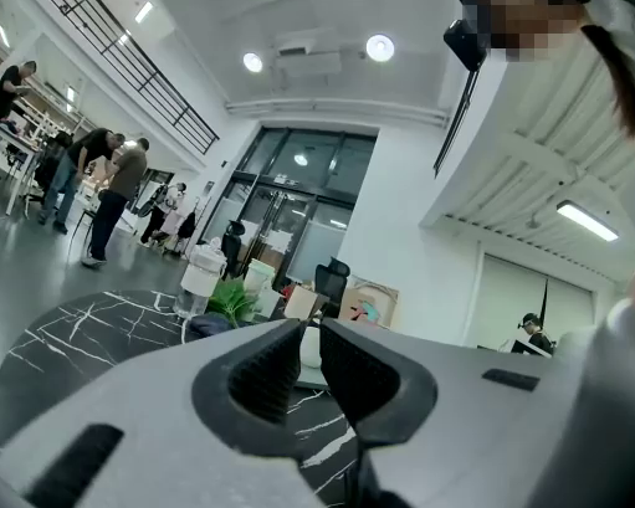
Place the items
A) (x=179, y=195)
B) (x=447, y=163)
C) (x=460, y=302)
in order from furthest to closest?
(x=179, y=195) > (x=460, y=302) > (x=447, y=163)

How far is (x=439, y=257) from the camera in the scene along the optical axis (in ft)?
9.261

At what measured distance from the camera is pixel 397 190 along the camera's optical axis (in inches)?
122.94

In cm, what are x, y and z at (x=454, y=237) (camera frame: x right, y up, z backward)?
(233.2, 21.9, -282.1)

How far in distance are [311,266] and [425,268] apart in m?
1.981

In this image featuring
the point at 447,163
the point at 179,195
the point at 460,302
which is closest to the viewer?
the point at 447,163

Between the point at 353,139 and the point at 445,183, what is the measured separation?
2693 mm

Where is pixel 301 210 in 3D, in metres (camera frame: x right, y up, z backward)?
(-0.332, 0.896, -3.776)

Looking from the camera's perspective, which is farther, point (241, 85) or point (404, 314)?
point (241, 85)

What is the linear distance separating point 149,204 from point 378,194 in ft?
14.586

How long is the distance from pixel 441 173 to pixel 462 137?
2.421ft

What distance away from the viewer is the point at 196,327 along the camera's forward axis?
34.8cm

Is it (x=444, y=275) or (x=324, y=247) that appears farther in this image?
(x=324, y=247)

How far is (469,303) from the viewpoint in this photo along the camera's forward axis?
101.66 inches

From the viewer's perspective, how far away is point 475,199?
2.115 metres

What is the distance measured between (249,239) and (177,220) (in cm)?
165.6

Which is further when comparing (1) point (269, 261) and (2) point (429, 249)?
(1) point (269, 261)

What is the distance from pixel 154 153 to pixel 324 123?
4346 mm

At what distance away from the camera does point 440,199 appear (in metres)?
2.266

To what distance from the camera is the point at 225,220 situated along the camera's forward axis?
4.111m

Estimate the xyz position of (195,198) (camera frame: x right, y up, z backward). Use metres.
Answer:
(-3.013, 1.322, -3.974)

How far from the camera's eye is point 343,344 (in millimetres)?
89

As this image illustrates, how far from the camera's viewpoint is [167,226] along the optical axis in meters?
3.251
